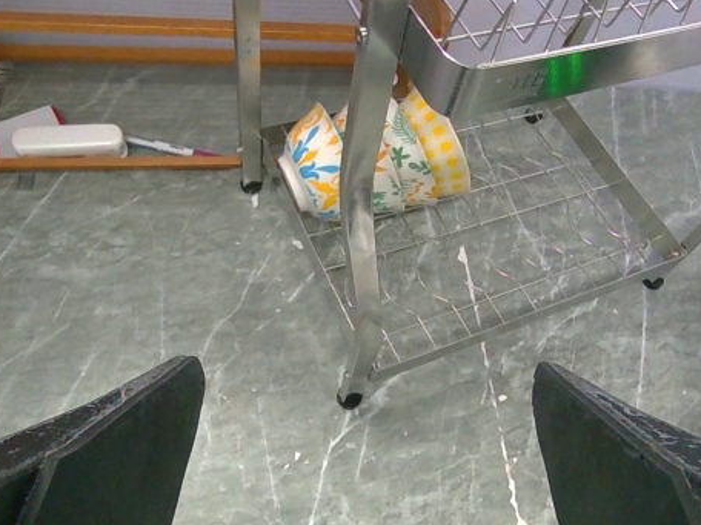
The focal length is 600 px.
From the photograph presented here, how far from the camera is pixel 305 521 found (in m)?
0.495

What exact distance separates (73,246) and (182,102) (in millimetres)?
224

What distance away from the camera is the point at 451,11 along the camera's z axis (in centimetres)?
61.2

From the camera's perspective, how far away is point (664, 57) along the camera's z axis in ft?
1.005

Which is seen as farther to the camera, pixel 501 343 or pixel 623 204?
pixel 623 204

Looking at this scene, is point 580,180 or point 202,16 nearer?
point 202,16

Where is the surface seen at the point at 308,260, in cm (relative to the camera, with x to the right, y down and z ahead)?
(-4.4, -0.2, 63.4)

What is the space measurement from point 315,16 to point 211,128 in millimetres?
176

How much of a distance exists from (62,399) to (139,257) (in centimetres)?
15.6

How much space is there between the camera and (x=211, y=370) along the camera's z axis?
555mm

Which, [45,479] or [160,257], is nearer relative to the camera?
[45,479]

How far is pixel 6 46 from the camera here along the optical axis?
707mm

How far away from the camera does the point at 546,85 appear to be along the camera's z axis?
0.284 m

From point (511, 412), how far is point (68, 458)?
1.774 feet

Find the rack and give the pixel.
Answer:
(372, 231)

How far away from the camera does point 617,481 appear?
10.1cm

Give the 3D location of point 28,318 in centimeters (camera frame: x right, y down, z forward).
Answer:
(-29.7, 5.2, 56.0)

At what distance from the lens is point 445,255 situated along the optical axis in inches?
25.96
